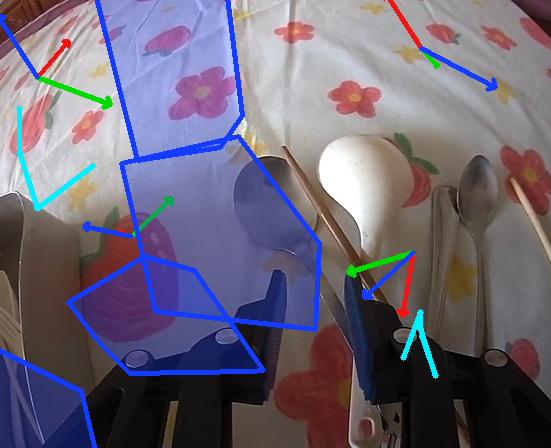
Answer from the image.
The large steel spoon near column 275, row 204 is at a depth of 152 mm.
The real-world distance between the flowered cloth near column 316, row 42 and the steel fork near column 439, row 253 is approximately 187 mm.
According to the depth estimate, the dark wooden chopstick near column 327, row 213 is 145 mm from the camera.
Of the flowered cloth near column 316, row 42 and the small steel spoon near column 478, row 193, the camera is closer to the small steel spoon.
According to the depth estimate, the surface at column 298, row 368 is 134 mm from the camera.
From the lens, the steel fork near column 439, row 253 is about 144 mm away.
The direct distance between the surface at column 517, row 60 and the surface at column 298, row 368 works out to 330 mm.
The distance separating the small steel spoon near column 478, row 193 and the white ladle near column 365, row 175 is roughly 71 mm.
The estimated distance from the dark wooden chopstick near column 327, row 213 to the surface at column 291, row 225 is 19 mm.
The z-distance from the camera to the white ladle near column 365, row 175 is 141 mm.
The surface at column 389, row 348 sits 74 mm from the camera.
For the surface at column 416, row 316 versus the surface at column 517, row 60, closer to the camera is the surface at column 416, row 316.
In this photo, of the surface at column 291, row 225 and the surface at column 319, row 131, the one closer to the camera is the surface at column 291, row 225.
